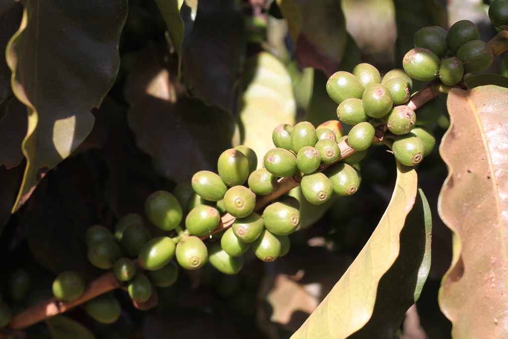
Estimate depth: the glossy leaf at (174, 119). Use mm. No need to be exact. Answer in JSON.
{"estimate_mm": 327}

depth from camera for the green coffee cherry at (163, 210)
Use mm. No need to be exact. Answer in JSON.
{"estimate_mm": 274}

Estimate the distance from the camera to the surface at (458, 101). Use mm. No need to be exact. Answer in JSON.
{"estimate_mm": 253}

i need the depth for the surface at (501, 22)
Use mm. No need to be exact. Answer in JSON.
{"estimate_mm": 254}

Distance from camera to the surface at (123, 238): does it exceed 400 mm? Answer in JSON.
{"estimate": false}

